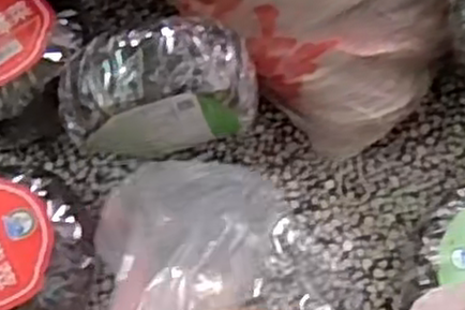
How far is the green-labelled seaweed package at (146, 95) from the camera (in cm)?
81.5
